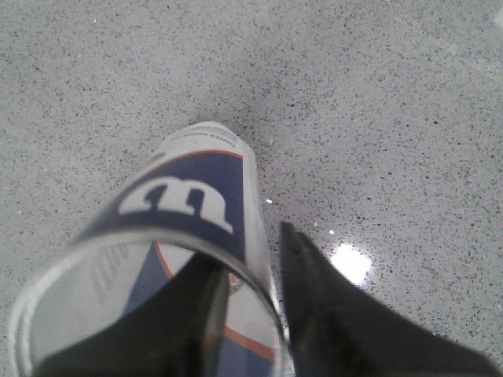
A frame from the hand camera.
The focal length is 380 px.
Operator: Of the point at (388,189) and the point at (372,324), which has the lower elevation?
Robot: point at (388,189)
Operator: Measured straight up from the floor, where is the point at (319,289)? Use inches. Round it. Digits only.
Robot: 9
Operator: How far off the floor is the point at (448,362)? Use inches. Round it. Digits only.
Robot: 10
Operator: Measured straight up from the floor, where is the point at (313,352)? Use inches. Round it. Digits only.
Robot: 9
